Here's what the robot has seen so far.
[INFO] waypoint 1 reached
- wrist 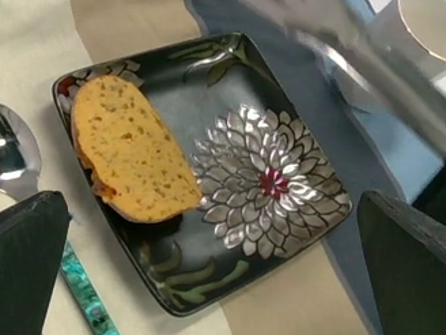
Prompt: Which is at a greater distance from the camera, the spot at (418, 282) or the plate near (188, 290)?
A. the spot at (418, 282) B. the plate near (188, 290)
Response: B

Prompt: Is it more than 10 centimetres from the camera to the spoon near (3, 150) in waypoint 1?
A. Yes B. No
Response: A

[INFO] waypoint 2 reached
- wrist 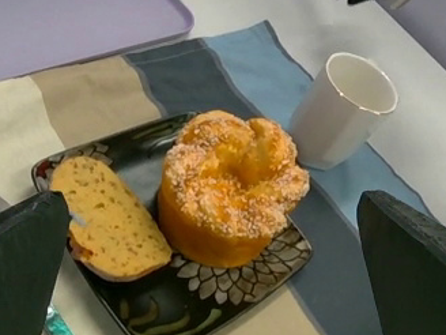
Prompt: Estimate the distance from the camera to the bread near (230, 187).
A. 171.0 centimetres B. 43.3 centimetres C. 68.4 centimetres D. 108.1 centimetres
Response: B

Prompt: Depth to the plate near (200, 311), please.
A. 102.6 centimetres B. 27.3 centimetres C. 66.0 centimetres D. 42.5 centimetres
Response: D

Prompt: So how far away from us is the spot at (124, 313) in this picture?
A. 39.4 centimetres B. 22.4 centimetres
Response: A

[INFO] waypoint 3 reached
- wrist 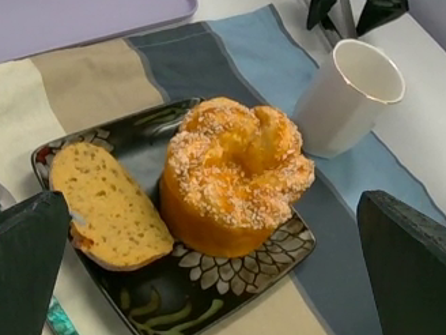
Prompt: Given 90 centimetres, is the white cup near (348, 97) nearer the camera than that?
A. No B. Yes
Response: B

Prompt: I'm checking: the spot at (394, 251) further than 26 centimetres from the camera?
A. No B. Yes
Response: A

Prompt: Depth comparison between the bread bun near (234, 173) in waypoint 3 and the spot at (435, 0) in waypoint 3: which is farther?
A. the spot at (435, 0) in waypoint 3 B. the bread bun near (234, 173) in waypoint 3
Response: A

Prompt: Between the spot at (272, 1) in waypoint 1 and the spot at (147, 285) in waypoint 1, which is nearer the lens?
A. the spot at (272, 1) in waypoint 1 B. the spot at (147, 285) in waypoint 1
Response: A

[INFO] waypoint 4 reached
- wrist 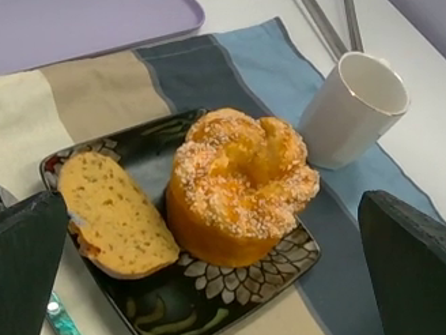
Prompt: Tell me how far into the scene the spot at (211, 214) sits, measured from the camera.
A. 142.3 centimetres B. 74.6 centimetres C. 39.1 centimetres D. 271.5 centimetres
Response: C

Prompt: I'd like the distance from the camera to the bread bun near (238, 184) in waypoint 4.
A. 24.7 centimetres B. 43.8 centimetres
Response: B

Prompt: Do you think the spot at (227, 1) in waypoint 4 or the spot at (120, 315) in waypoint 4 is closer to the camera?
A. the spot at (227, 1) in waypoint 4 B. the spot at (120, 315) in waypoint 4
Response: B

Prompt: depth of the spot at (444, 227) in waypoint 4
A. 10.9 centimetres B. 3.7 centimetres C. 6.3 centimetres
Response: A

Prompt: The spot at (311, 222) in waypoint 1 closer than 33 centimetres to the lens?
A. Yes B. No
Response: B

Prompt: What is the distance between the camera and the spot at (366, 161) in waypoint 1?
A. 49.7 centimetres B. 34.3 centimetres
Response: A

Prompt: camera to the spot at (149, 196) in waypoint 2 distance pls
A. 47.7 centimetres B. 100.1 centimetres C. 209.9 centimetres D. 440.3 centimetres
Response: A

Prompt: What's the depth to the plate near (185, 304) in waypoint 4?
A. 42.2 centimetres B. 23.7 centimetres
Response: A

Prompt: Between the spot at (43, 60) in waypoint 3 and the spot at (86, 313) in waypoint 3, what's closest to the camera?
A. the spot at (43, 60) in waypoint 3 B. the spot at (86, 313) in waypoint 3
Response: B

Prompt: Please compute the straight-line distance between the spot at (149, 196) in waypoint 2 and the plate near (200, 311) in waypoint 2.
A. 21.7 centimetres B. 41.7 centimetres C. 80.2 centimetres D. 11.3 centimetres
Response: D

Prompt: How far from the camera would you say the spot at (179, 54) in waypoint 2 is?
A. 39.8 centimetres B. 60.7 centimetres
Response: B

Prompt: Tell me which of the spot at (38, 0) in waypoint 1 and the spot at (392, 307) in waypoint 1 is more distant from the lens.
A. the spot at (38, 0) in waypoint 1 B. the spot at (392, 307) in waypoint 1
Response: A

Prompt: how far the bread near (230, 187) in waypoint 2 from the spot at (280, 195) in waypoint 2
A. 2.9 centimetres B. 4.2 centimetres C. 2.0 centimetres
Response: B

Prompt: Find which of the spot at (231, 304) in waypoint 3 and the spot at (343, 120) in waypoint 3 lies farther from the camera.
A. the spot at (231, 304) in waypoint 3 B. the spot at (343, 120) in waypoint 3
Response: B

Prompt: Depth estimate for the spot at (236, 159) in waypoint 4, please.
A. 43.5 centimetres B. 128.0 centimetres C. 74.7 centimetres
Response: A

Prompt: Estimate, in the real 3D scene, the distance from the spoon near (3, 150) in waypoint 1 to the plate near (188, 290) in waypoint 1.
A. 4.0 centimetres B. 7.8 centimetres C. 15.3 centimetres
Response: C

